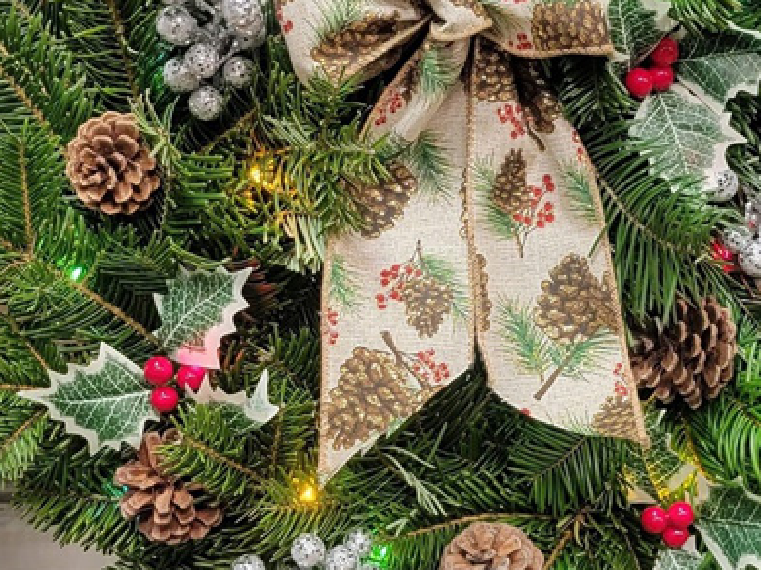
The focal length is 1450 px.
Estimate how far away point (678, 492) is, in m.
0.802
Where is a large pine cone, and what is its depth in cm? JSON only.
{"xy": [164, 496], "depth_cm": 77.9}
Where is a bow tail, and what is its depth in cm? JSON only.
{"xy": [541, 256], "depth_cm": 77.5}
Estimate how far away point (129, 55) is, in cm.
79.3
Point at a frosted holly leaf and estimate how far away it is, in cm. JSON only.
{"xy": [98, 401], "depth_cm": 76.7}
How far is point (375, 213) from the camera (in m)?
0.780
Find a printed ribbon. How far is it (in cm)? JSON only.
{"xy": [461, 133], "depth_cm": 78.7}
